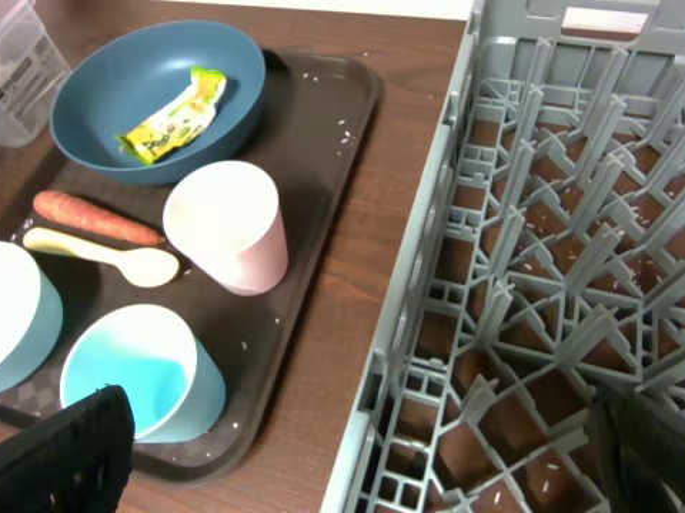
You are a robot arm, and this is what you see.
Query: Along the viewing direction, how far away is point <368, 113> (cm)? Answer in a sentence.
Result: From the viewpoint of this photo, point <368, 113> is 43.5 cm away.
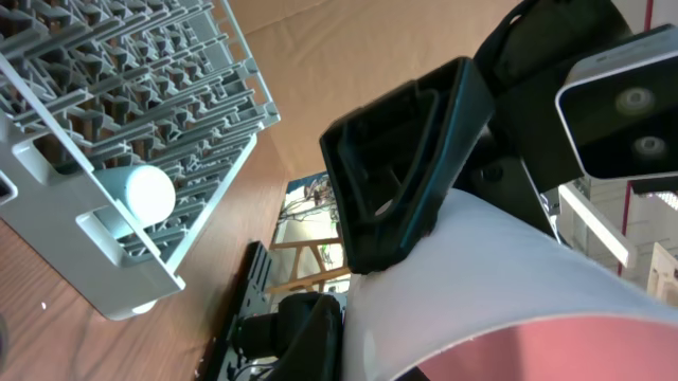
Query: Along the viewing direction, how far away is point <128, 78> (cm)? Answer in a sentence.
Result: From the viewpoint of this photo, point <128, 78> is 45.4 cm away.
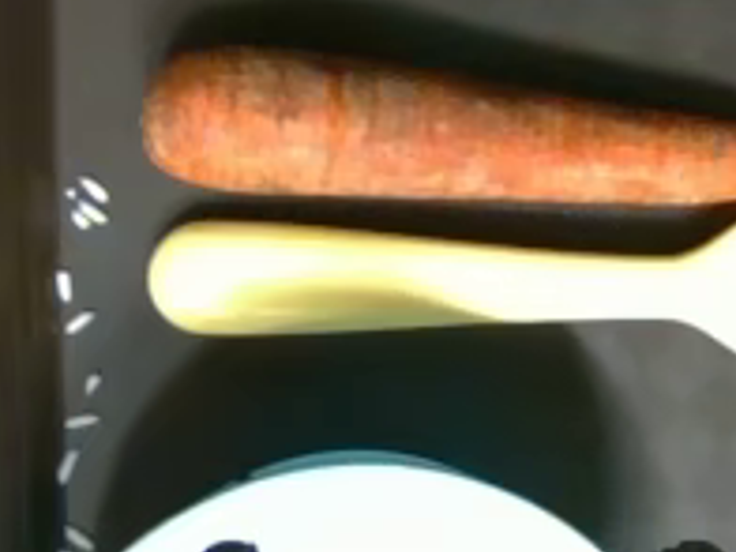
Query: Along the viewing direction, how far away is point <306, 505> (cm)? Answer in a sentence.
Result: From the viewpoint of this photo, point <306, 505> is 21.7 cm away.
